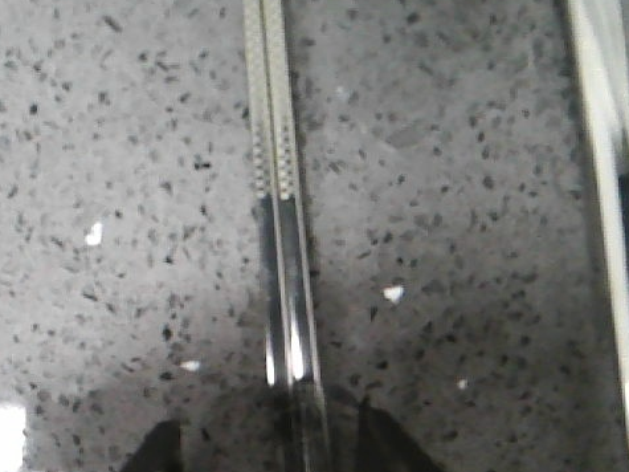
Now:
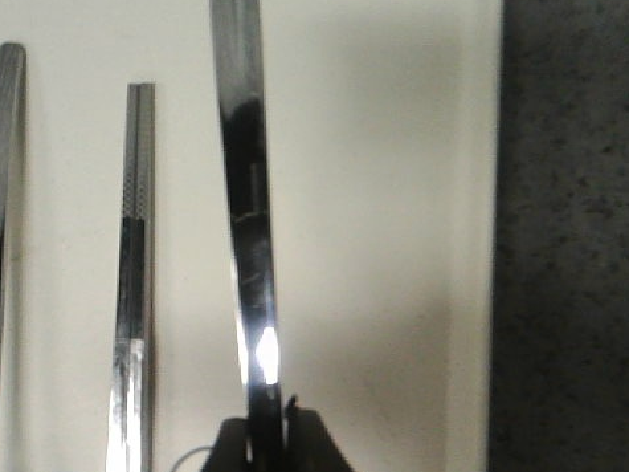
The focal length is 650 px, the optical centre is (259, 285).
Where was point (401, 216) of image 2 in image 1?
out of view
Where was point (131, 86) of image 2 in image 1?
out of view
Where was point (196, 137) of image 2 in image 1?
out of view
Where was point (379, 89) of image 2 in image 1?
out of view
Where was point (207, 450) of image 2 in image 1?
out of view
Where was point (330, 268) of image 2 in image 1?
out of view
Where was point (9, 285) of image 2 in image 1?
out of view
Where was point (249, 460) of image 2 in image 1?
on the gripper
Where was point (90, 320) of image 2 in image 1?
out of view
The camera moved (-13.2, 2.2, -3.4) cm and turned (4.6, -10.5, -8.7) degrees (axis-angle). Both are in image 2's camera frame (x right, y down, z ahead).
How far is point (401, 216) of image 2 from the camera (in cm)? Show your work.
Match in image 1: out of view, so can't triangulate
Depth ≈ 17.9 cm
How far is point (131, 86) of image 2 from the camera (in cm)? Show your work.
Match in image 1: out of view, so can't triangulate
Depth ≈ 19.5 cm
